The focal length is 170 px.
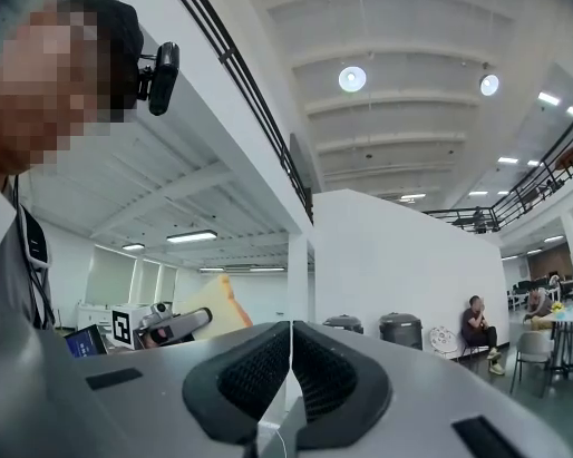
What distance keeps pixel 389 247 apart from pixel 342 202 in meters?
1.373

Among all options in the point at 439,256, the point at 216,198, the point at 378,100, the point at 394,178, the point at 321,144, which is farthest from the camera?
the point at 394,178

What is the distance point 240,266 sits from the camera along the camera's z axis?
5786 mm

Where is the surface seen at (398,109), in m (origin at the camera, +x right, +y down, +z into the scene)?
(3.377, -3.722, 4.053)

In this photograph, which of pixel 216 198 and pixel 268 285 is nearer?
pixel 216 198

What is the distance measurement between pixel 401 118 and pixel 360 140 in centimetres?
156.3

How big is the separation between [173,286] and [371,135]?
30.214 feet

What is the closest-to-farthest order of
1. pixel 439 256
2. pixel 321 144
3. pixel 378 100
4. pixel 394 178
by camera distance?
1. pixel 439 256
2. pixel 378 100
3. pixel 321 144
4. pixel 394 178

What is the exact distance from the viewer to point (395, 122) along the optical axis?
4.455 m

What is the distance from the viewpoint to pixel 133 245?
322.4 cm

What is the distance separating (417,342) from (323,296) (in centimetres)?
174.8

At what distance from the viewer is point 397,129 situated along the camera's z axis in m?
4.696

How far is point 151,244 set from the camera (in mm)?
4123

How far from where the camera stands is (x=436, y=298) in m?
2.270

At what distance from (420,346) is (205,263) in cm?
665.9

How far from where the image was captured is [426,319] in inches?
87.01

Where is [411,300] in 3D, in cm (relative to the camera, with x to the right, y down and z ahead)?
(222.7, 124.3, 243.1)

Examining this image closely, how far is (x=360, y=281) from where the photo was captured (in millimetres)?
2887

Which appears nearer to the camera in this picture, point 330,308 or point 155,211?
point 155,211

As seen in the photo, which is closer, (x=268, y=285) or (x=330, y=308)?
(x=330, y=308)

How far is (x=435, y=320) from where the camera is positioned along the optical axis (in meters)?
2.136

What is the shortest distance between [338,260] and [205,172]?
2690 millimetres

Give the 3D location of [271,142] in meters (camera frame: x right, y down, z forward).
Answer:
(-0.205, -1.169, 2.156)
